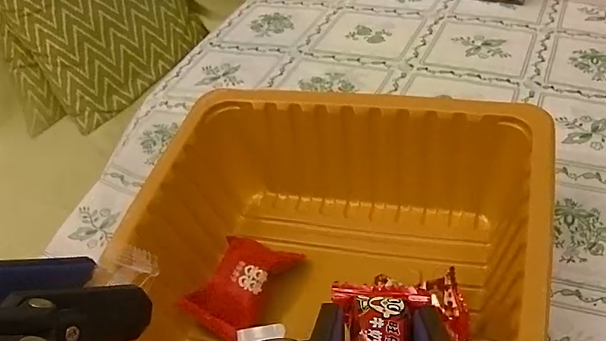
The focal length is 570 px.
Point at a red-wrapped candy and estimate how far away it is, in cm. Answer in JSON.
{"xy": [225, 303], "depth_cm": 29.1}
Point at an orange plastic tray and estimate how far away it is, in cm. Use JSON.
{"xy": [402, 187], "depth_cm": 34.3}
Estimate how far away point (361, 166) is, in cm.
34.3
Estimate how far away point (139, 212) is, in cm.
28.5
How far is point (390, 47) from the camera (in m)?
0.479
